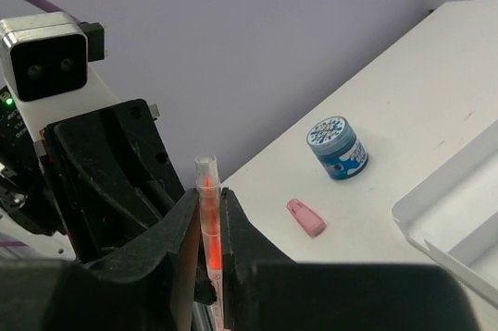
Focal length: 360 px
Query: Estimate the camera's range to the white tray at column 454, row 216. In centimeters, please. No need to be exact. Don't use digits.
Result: Thirty-seven centimetres.
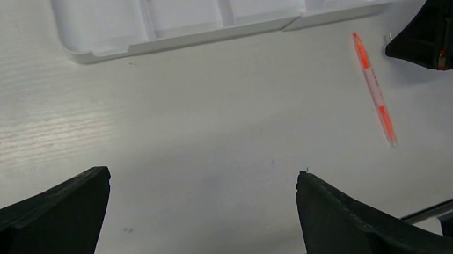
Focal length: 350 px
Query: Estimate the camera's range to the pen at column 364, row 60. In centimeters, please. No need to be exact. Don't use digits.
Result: Forty-one centimetres.
